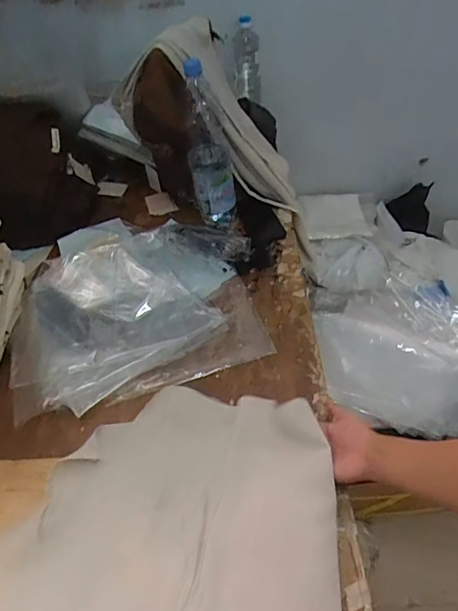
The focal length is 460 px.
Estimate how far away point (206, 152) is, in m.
0.90
